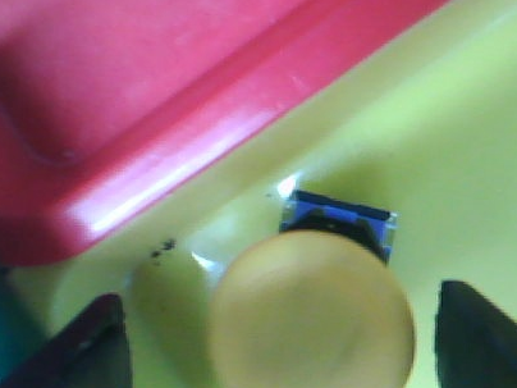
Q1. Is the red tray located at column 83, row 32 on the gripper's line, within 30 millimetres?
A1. No

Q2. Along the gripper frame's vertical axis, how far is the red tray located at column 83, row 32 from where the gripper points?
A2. Up: 42 millimetres

